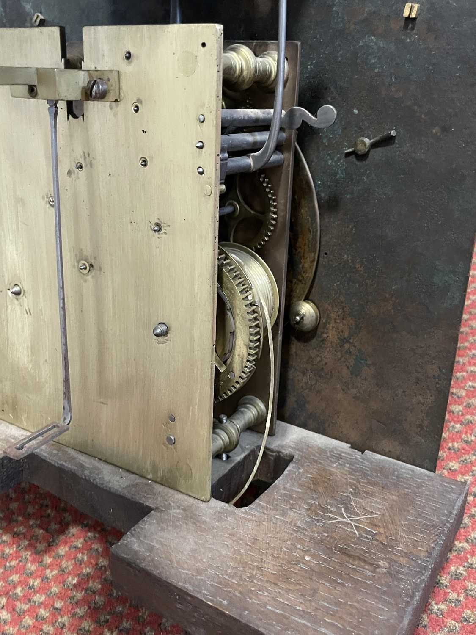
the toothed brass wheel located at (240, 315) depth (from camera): 15.7 inches
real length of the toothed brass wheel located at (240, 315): 2.4 inches
